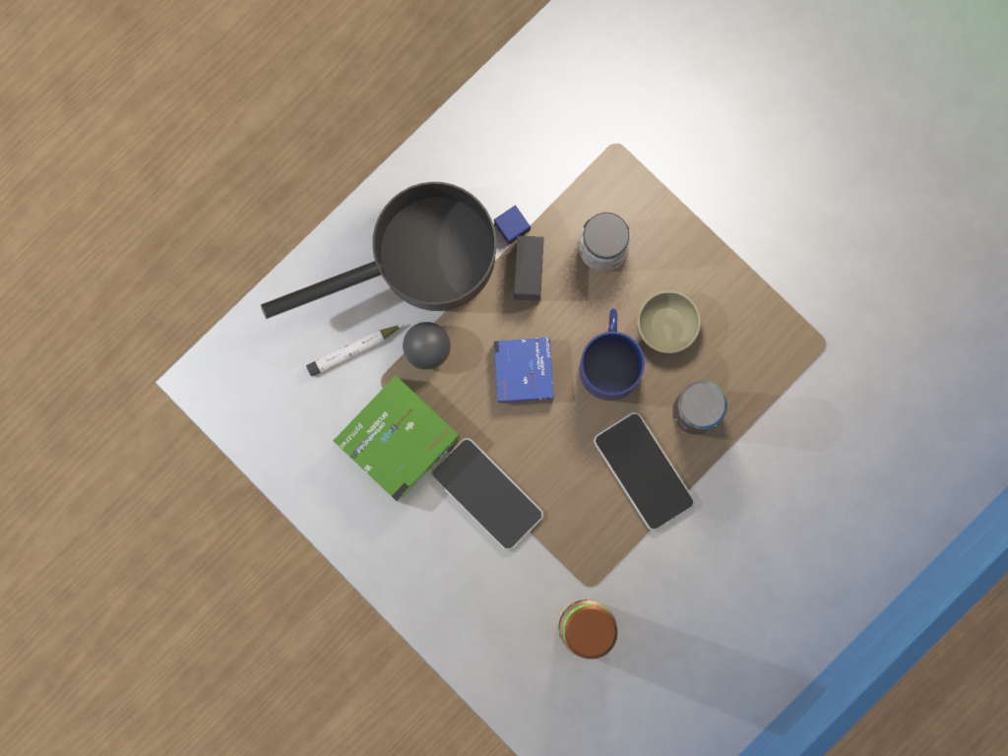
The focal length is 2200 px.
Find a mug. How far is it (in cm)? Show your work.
Location: (611, 363)
Endpoints: (589, 341), (640, 377)
Span in the image = √((640 − 589)² + (377 − 341)²) = 62 px
True span ≈ 8.8 cm
Depth = focal length × true span / span in the image = 2200 × 8.8 / 62 = 312.3 cm
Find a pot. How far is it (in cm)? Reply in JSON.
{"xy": [419, 251], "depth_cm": 309.8}
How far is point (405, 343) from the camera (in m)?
3.04
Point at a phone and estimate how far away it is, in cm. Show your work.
Location: (644, 472)
Endpoints: (614, 424), (674, 518)
Span in the image = √((674 − 614)² + (518 − 424)²) = 112 px
True span ≈ 15.4 cm
Depth = focal length × true span / span in the image = 2200 × 15.4 / 112 = 302.5 cm
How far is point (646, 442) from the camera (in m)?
3.07
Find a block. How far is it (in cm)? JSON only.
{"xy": [512, 224], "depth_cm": 306.6}
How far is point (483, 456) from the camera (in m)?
3.07
